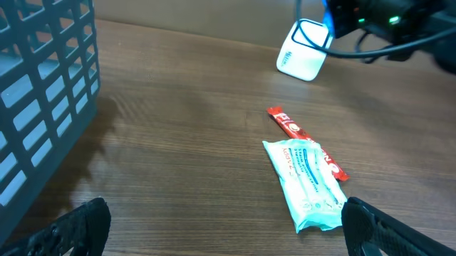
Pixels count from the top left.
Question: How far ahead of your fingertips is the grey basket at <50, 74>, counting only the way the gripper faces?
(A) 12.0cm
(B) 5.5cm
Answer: (A)

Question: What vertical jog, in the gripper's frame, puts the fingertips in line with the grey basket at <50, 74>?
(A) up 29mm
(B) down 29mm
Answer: (A)

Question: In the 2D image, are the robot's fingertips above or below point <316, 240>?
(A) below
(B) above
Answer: (B)

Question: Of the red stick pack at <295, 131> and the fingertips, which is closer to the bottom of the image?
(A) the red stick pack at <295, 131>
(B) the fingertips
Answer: (B)

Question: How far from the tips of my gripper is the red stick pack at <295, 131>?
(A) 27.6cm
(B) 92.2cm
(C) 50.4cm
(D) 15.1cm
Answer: (A)

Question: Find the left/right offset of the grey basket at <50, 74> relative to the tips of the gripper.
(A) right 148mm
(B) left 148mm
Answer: (B)

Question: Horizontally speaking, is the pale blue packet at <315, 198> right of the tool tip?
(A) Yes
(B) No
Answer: (A)

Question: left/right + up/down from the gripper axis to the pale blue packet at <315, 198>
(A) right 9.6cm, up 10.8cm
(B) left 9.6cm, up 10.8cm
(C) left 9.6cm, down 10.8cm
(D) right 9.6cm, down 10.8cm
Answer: (D)

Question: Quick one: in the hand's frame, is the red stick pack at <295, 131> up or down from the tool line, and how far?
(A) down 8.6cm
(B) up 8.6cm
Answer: (A)

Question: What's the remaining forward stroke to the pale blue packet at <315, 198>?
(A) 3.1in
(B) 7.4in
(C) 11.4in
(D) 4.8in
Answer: (D)

